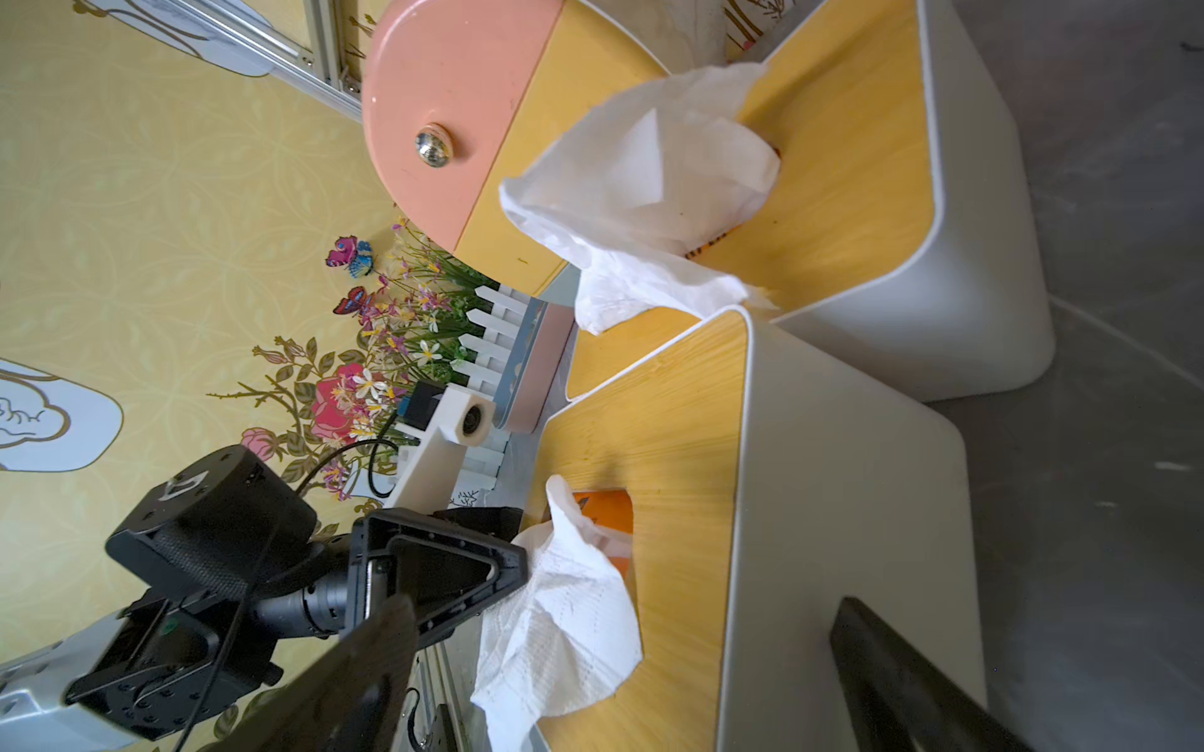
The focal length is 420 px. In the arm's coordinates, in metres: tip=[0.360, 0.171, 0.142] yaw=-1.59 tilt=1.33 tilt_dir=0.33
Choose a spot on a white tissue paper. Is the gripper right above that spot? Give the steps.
White tissue paper: at (562, 651)
Spot straight below the gripper: (687, 630)
Gap right in the picture ≈ -0.075 m
Gap up in the picture ≈ 0.005 m, ignoring height (the point only appears below the landing spot because of the viewpoint)
Picture right, in the arm's axes = (cos(yaw), sin(yaw)) = (cos(-1.59), sin(-1.59)) = (-0.019, -1.000)
Picture up, in the arm's axes = (-sin(yaw), cos(yaw)) = (1.000, -0.019)
Move = gap right * picture right + gap up * picture up = -0.075 * (-0.019, -1.000) + 0.005 * (1.000, -0.019) = (0.006, 0.075) m
Goal = tip + move = (0.360, 0.171) + (0.006, 0.075) = (0.366, 0.246) m
Length of the move = sqrt(0.006^2 + 0.075^2) = 0.075 m
Lined up (within 0.02 m)? 0.075 >= 0.02, so no
